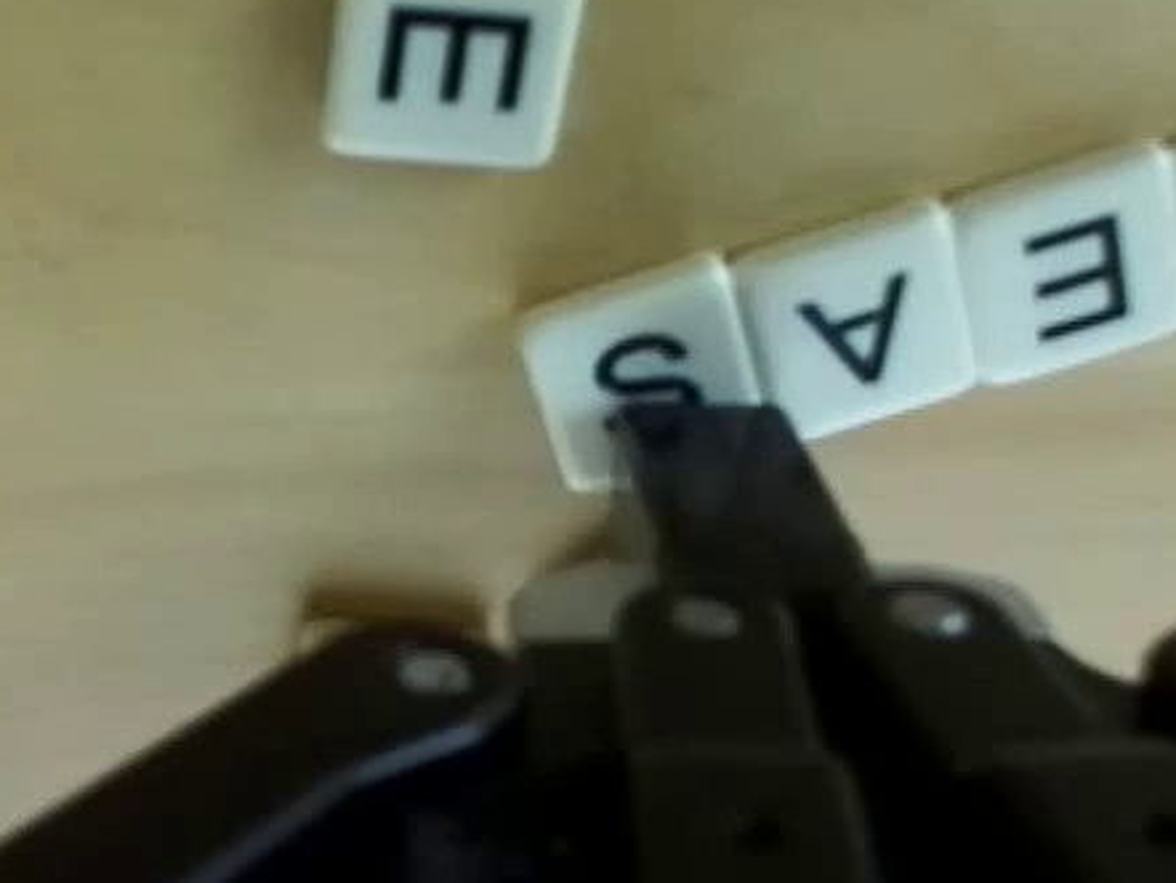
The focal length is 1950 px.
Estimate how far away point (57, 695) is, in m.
0.188
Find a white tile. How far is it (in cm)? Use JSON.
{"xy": [453, 25], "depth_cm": 15.0}
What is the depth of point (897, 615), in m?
0.128
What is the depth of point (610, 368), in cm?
16.9
